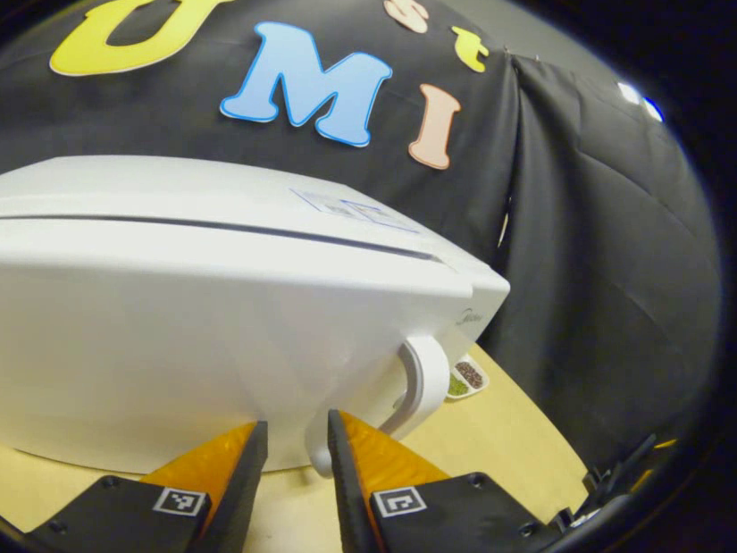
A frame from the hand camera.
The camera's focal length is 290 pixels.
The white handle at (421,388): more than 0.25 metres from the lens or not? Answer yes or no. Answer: No
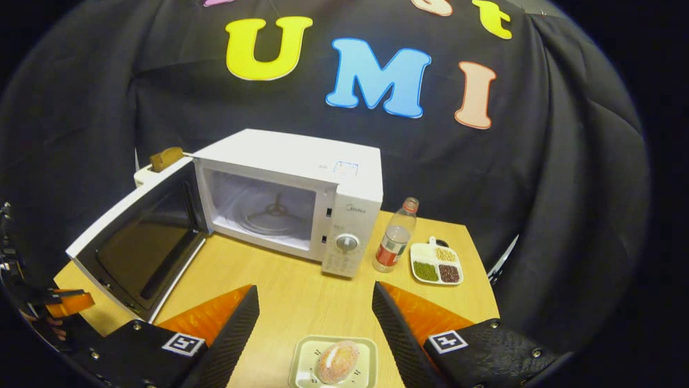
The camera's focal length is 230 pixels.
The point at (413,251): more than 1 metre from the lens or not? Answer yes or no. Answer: No
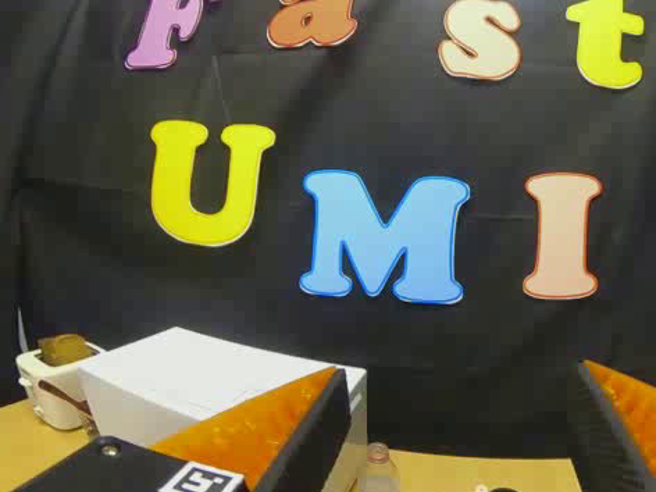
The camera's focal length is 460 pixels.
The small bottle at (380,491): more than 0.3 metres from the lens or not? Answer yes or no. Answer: Yes
